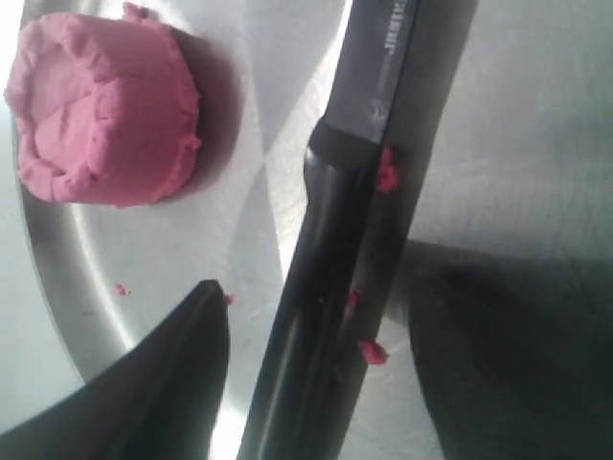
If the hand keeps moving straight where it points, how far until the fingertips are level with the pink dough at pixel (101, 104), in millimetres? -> 37 millimetres.
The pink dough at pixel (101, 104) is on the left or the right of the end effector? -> Left.
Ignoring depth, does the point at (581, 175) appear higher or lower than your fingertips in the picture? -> Higher.
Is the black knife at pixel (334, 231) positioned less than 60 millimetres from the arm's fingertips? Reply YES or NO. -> YES.
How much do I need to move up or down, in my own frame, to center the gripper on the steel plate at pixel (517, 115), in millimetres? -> 56 millimetres up.
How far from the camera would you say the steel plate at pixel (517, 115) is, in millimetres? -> 109 millimetres.
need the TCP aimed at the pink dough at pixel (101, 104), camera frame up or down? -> Up.
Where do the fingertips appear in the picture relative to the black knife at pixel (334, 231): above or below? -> Below.
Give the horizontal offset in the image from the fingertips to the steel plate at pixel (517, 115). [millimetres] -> 47 millimetres right.
